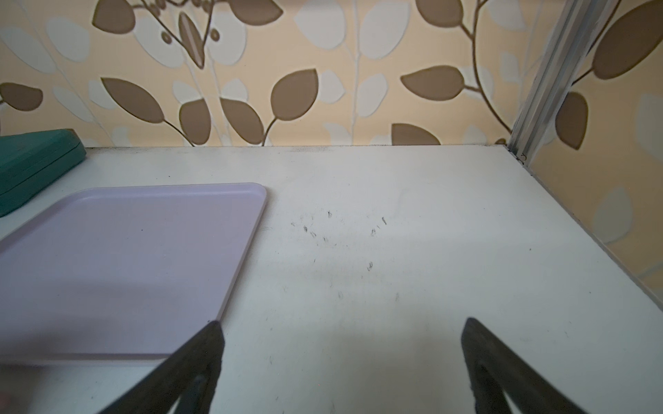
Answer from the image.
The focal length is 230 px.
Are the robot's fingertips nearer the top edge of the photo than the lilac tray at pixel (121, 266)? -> no
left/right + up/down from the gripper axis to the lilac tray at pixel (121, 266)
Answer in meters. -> left by 0.243 m, then down by 0.087 m
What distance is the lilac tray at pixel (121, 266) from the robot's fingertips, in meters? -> 0.292 m
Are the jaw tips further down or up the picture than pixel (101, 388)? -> up
